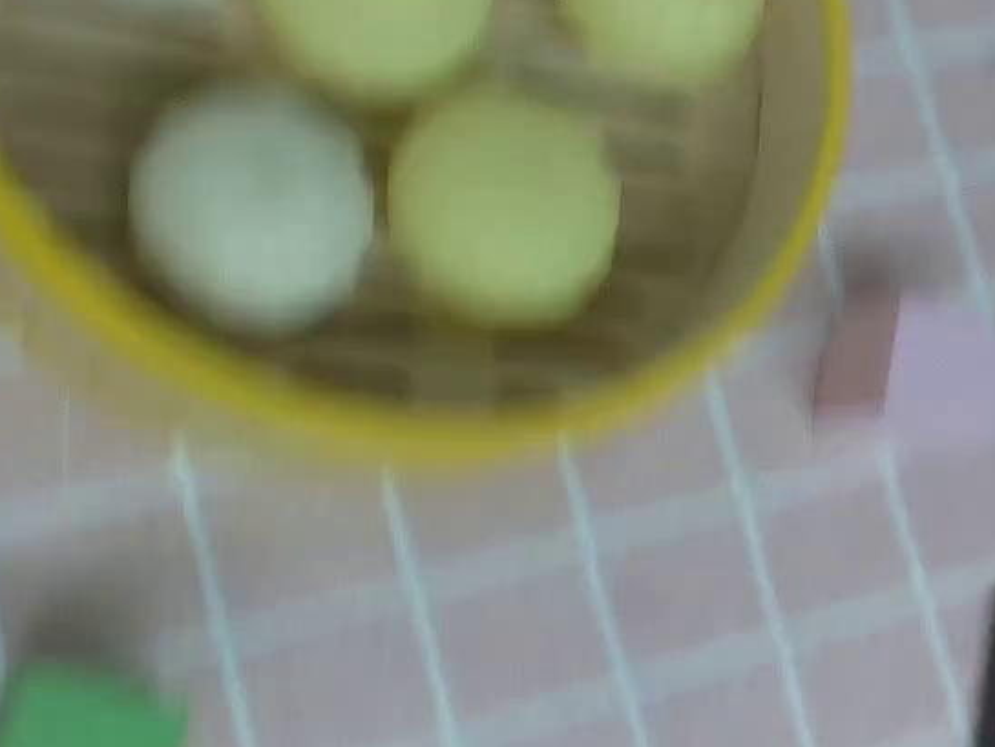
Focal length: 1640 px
- To put the basket located at column 30, row 70 dead centre, is aiming the camera a bit more to the right the correct fix?
- no
- After exchanging the two side halves of this picture, would the left half contain the part of the basket located at column 30, row 70?
- no
